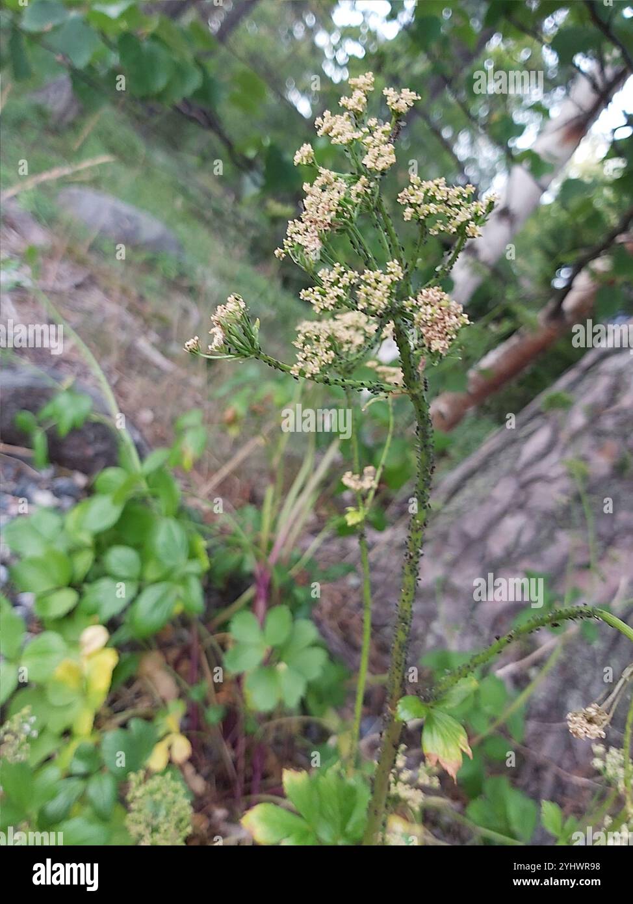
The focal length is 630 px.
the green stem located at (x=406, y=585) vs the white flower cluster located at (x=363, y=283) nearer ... the white flower cluster
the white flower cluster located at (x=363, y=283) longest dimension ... 5 cm
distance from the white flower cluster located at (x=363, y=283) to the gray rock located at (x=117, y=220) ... 170 cm
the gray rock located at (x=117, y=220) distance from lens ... 182 cm
